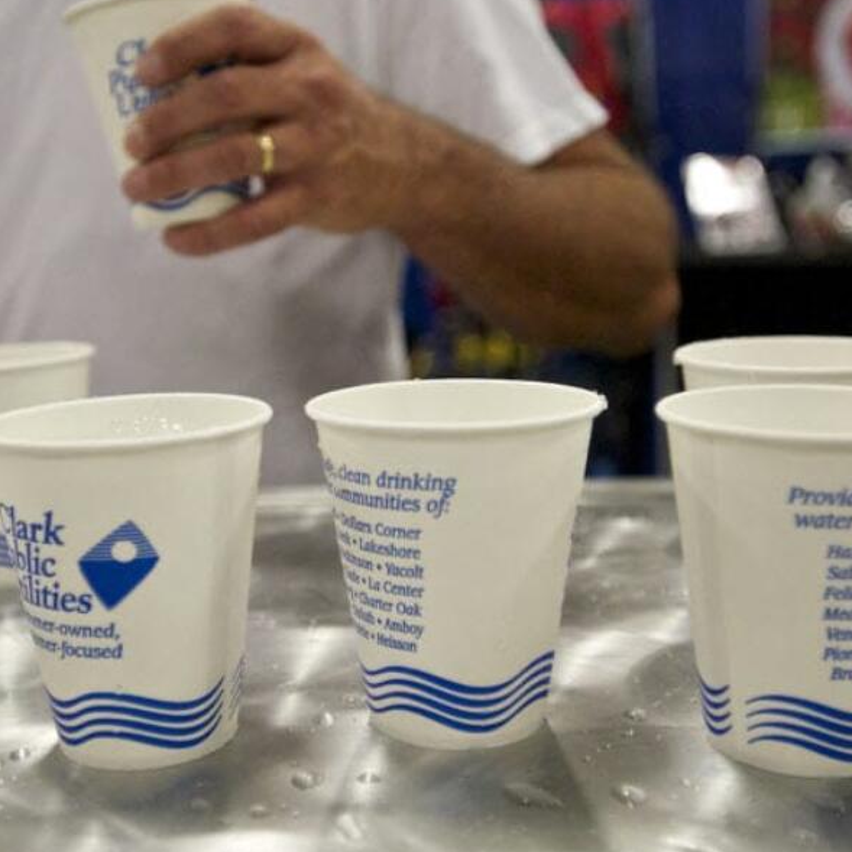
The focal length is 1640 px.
How far away from the viewer does the surface at (404, 729) sit, in cm? Format: JSON
Answer:
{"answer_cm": 40.4}
How far away from the viewer does the white paper cup at (815, 563) sit, in cm? Format: JSON
Answer:
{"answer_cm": 36.5}
How far away from the viewer does the surface at (721, 491) sit, in cm? Format: JSON
Answer:
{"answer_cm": 37.4}
How far away from the viewer does the surface at (141, 751) sit, in cm? Format: JSON
Answer:
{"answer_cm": 39.7}
How far away from the viewer does the surface at (93, 483) sit, in cm? Format: JSON
Answer:
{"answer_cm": 38.1}
What is the Euclidean distance between the white paper cup at (815, 563) and the surface at (141, 751), in cm? Format: JSON
Answer:
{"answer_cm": 16.4}
